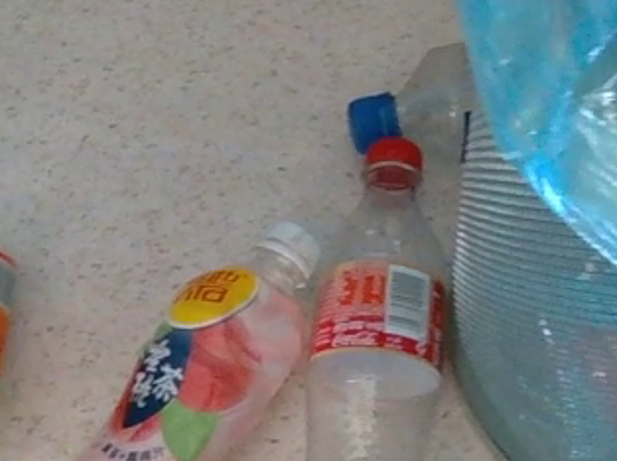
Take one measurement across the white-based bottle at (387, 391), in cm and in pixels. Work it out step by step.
Physical span ≈ 5.6 cm
Edges: (309, 382), (436, 398)
Apparent span = √((436 − 309)² + (398 − 382)²) = 128 px
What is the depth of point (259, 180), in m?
0.45
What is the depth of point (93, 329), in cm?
41.7
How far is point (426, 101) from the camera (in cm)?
40.3
